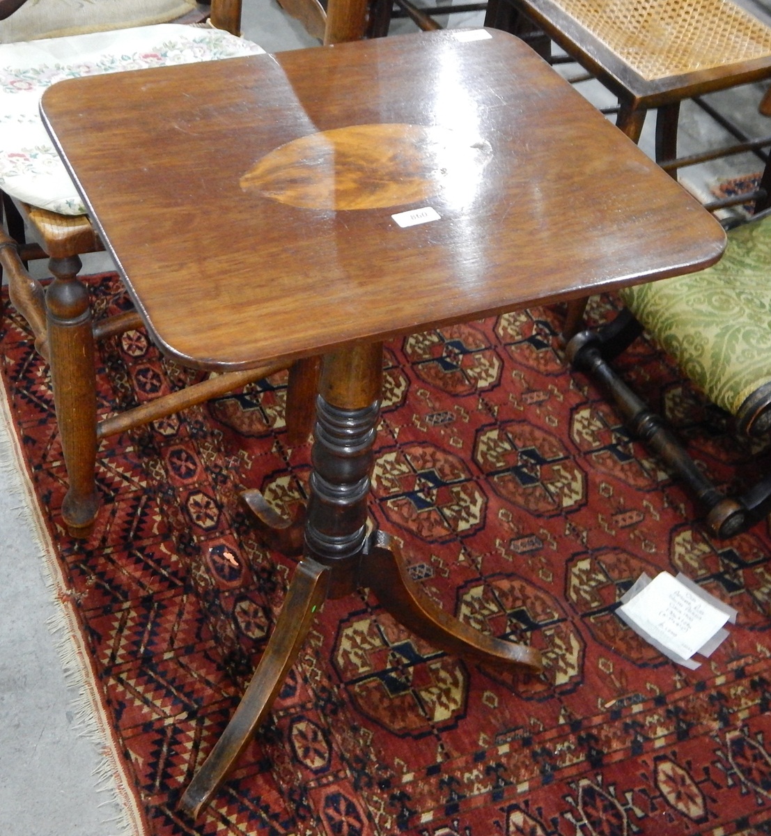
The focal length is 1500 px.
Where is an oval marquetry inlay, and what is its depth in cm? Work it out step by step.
Position in the image: (368, 166)
Opposite edges: (240, 181), (491, 154)
Apparent size = √((491 - 240)² + (181 - 154)²) = 252 px
Physical size ≈ 23.0 cm
Distance from the camera = focal length × physical size / apparent size = 1500 × 23.0 / 252 = 136.9 cm
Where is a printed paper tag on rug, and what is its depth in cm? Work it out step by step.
Position in the image: (675, 616)
Opposite edges: (625, 595), (725, 636)
Apparent size = √((725 - 625)² + (636 - 595)²) = 108 px
Physical size ≈ 12.9 cm
Distance from the camera = focal length × physical size / apparent size = 1500 × 12.9 / 108 = 179.2 cm
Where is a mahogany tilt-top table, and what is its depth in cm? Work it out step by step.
Position in the image: (358, 251)
Opposite edges: (182, 802), (457, 35)
Apparent size = √((457 - 182)² + (802 - 35)²) = 815 px
Physical size ≈ 73.5 cm
Distance from the camera = focal length × physical size / apparent size = 1500 × 73.5 / 815 = 135.3 cm
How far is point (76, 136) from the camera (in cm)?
135.4
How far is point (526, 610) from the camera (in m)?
1.78
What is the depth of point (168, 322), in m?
1.20
